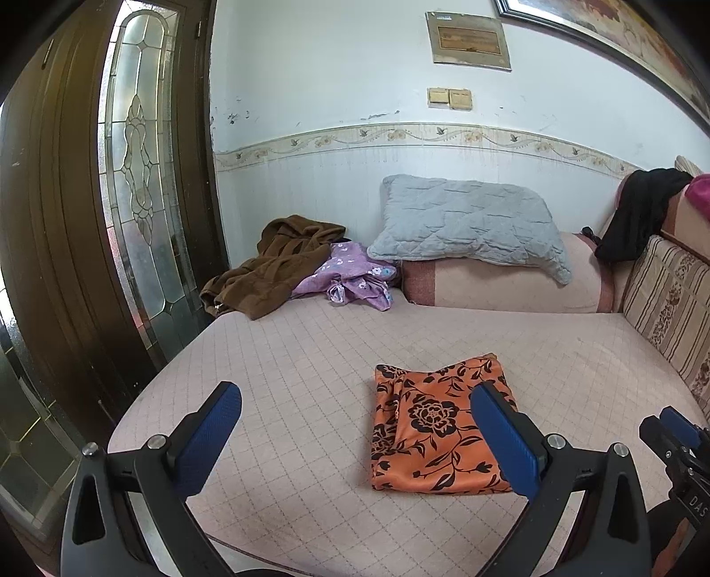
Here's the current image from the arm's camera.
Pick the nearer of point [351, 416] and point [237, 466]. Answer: Point [237, 466].
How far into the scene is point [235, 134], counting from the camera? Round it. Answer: ~103 centimeters.
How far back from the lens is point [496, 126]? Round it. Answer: ~79 centimeters.
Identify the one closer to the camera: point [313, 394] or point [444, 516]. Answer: Point [444, 516].
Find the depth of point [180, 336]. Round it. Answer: ~98 centimeters.
